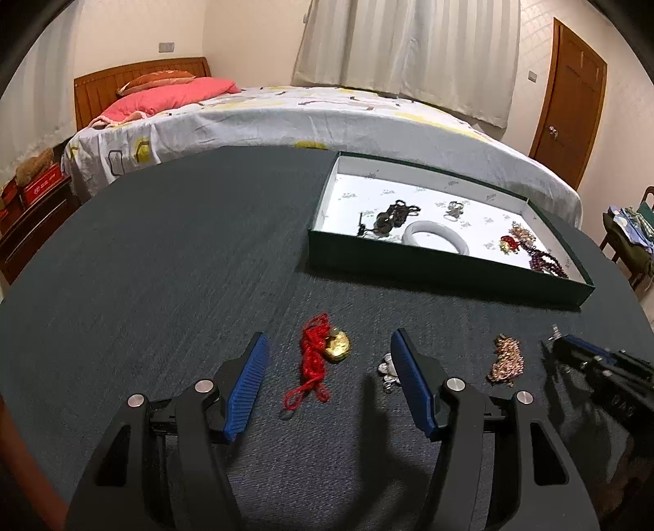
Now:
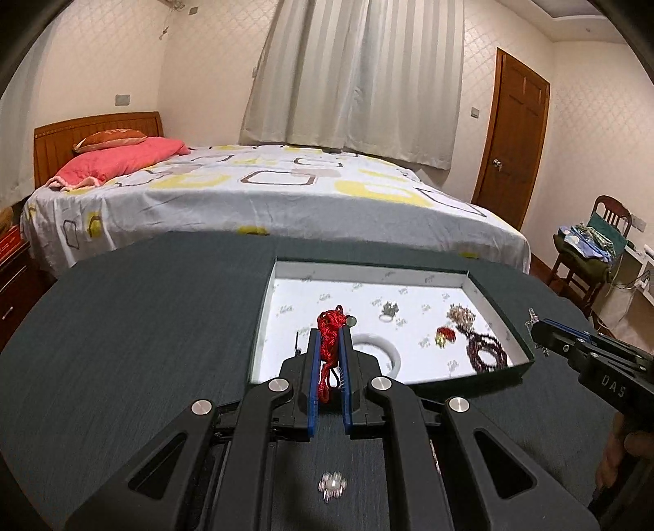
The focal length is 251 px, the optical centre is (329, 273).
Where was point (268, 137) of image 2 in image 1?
[321, 79]
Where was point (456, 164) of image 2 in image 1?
[512, 125]
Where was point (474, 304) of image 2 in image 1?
[533, 231]
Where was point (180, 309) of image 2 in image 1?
[234, 193]
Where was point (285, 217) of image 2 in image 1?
[345, 134]
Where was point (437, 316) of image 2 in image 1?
[499, 229]
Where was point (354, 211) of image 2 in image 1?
[414, 135]
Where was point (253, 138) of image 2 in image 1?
[306, 80]
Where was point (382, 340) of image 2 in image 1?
[448, 230]
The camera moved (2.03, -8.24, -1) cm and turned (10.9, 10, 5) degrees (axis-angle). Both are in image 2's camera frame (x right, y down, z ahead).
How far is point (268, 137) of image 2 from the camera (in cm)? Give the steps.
In image 1: (321, 79)
Lens distortion: too large to triangulate
Estimated depth ≈ 167.5 cm
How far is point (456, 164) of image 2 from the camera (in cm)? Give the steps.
In image 1: (512, 125)
Lens distortion: too large to triangulate
Estimated depth ≈ 185.5 cm
